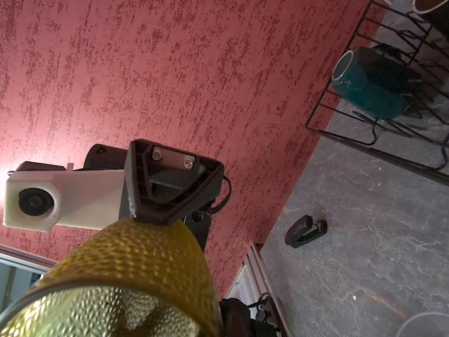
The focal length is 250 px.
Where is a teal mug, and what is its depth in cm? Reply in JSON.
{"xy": [371, 80], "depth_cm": 38.3}
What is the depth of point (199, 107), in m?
0.674
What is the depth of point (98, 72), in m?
0.627
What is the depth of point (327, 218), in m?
0.532
